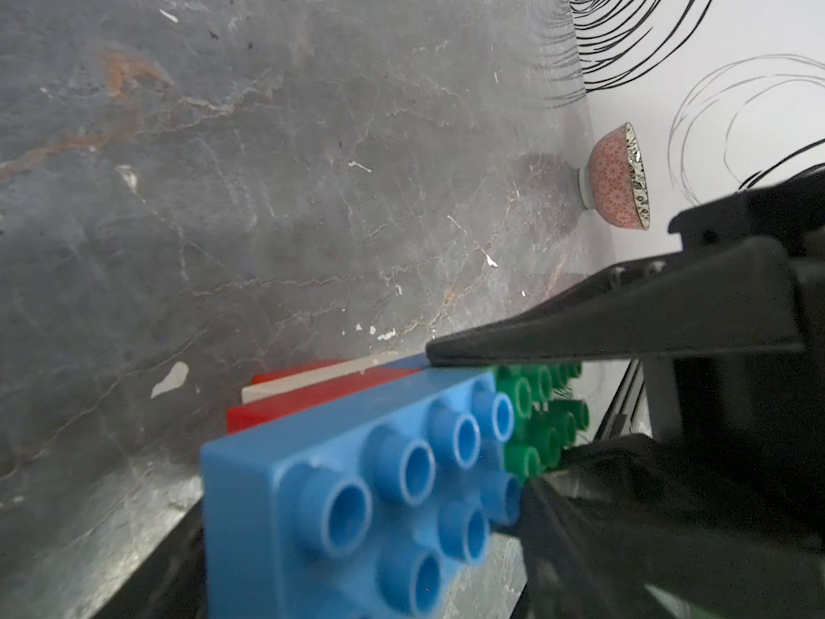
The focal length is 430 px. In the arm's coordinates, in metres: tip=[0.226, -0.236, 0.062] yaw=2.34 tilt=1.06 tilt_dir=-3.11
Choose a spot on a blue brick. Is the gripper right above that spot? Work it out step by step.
Blue brick: at (351, 506)
Where the gripper would land: (232, 459)
Gap right in the image ≈ -0.031 m (measured parallel to the ground, though from here the point appears right of the landing spot)
Gap up in the image ≈ 0.008 m (measured parallel to the ground, though from here the point appears below the landing spot)
Image right, in the arm's axes = (cos(yaw), sin(yaw)) = (cos(2.34), sin(2.34)) = (-0.696, 0.718)
Image up, in the arm's axes = (-sin(yaw), cos(yaw)) = (-0.718, -0.696)
Move = gap right * image right + gap up * image up = -0.031 * (-0.696, 0.718) + 0.008 * (-0.718, -0.696) = (0.016, -0.028) m
Target = tip + move = (0.226, -0.236) + (0.016, -0.028) = (0.242, -0.264) m
Length of the move = sqrt(0.016^2 + (-0.028)^2) = 0.032 m
Lined up (within 0.02 m)? 0.032 >= 0.02, so no
